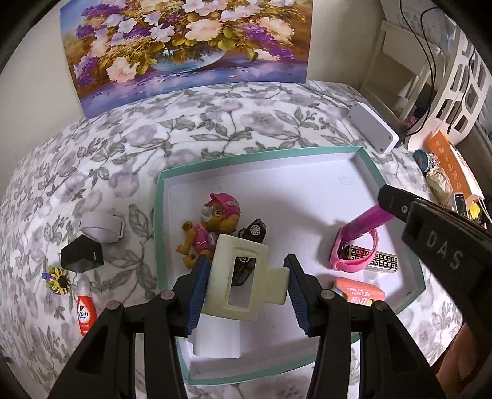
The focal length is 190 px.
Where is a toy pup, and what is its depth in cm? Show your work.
Location: (221, 214)
Opposite edges: (183, 259), (233, 197)
Size in pixels = sqrt((233 - 183)^2 + (259 - 197)^2) = 80 px
Real size: about 7.7 cm
Depth = focal length * real size / size in pixels = 190 * 7.7 / 80 = 18.3 cm
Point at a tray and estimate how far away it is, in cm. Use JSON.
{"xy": [304, 193], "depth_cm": 22.8}
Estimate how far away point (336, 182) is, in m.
0.24
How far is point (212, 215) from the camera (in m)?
0.18
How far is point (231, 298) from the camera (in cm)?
17.2
